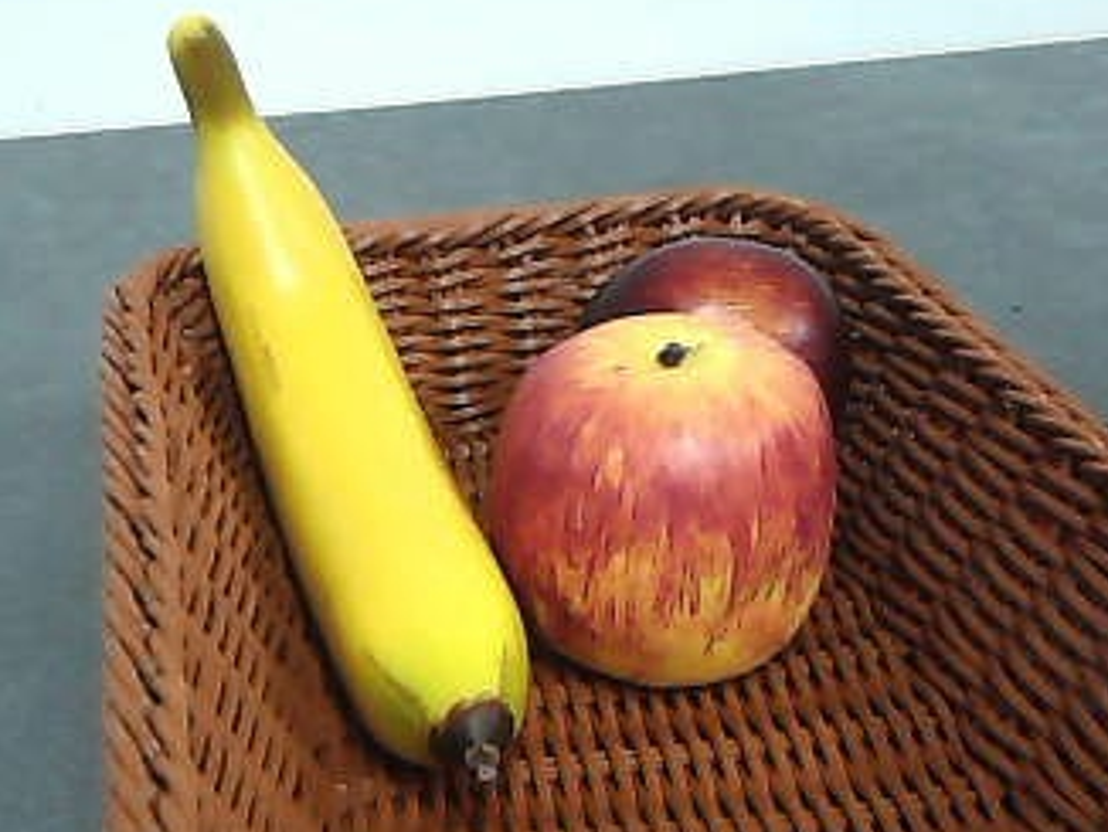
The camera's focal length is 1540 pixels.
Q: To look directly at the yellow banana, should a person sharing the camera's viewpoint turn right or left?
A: left
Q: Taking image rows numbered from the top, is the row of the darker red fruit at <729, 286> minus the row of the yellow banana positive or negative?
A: negative
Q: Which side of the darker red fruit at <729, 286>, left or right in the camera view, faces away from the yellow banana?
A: right
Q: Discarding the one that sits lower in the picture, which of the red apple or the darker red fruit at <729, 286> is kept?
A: the darker red fruit
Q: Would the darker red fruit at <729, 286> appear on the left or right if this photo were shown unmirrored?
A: right
